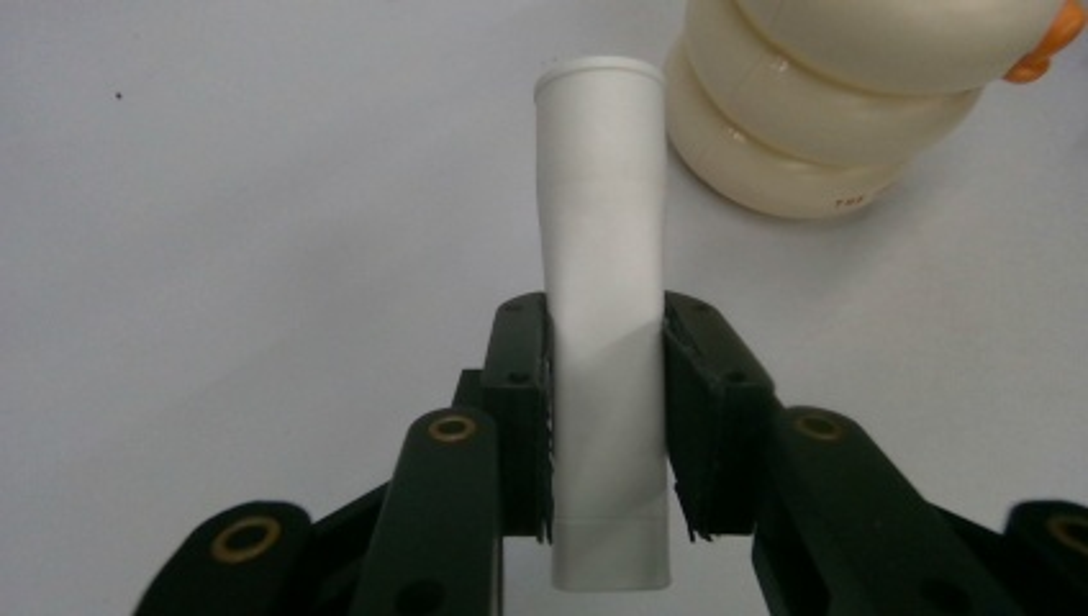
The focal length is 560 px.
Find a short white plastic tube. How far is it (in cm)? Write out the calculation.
Pixel: (599, 96)
Edges: (556, 323), (661, 323)
Size in the image = 661 − 556 = 105 px
Actual size ≈ 1.5 cm
Depth = focal length × actual size ÷ size in the image = 560 × 1.5 ÷ 105 = 8.0 cm
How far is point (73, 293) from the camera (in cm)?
18.2
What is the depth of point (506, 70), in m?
0.241
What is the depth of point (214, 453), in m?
0.166
